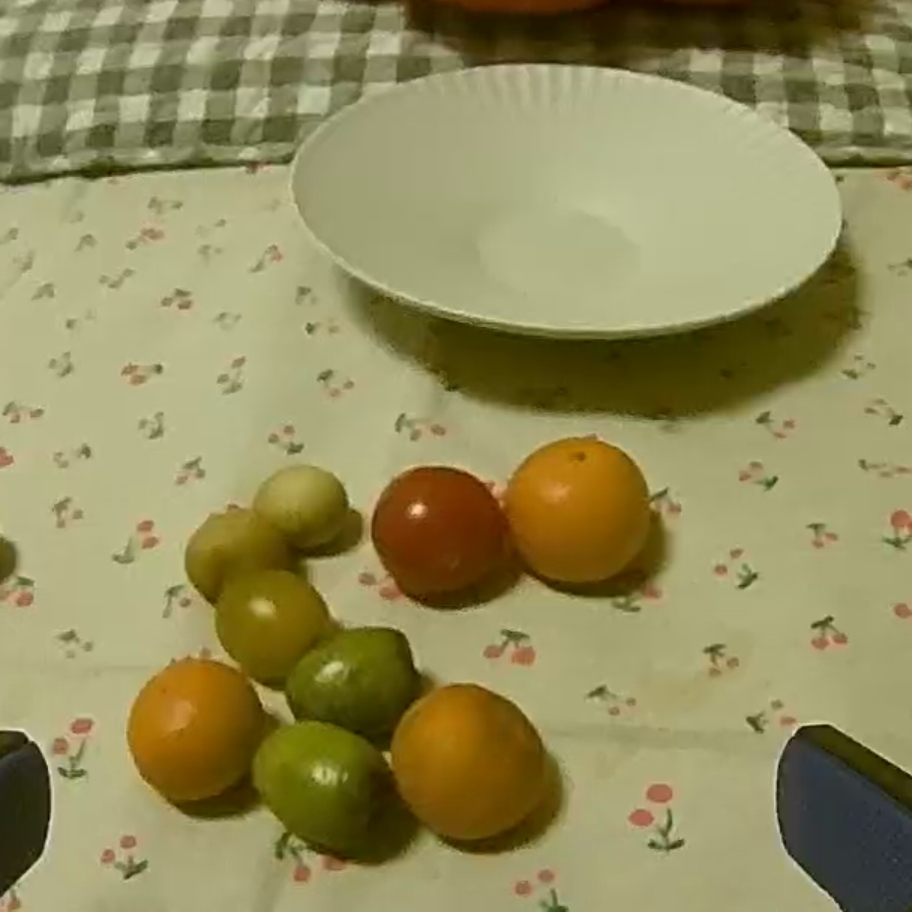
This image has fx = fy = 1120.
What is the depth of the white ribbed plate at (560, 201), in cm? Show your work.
Physical size ≈ 20.6 cm
Opposite edges: (292, 193), (841, 209)
Apparent size = √((841 - 292)² + (209 - 193)²) = 549 px
Depth = focal length · physical size / apparent size = 1120 · 20.6 / 549 = 42.0 cm
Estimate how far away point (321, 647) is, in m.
0.272
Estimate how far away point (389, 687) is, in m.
0.262
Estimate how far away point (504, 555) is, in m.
0.318
